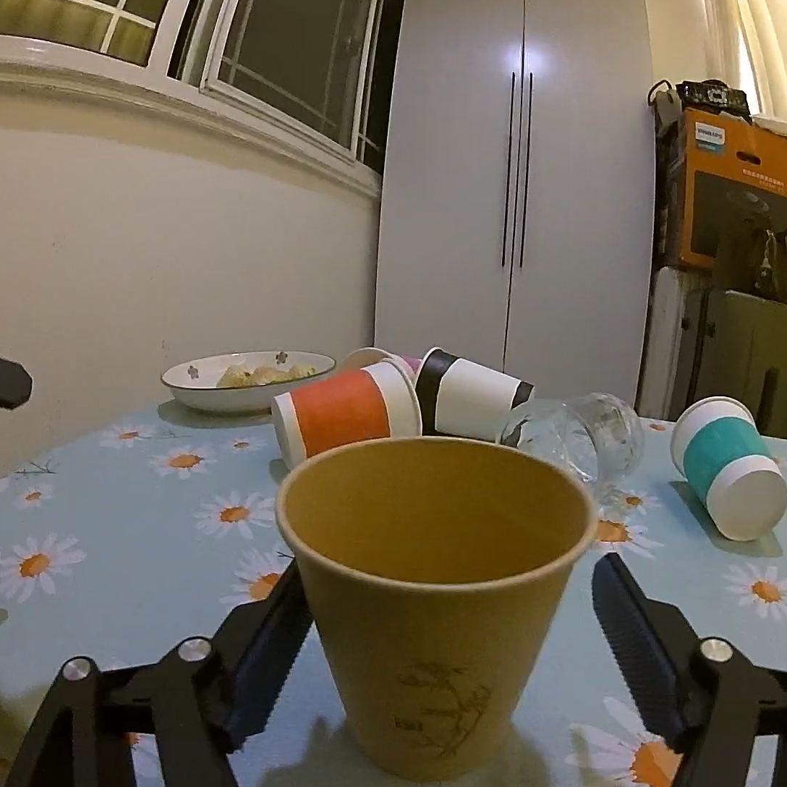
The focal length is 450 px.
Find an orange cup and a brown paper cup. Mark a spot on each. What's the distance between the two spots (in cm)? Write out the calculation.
Orange cup: at (371, 401), depth ~ 29.4 cm
Brown paper cup: at (435, 551), depth ~ 12.9 cm
Difference in the image plane ~ 8.0 cm
Depth difference = 29.4 - 12.9 = 16.5 cm
Total distance = sqrt(difference in the image plane**2 + depth difference**2) = sqrt(8.0**2 + 16.5**2) = 18.3 cm
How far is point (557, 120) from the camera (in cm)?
125.3
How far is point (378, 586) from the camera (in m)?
0.07
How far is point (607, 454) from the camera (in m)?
0.28
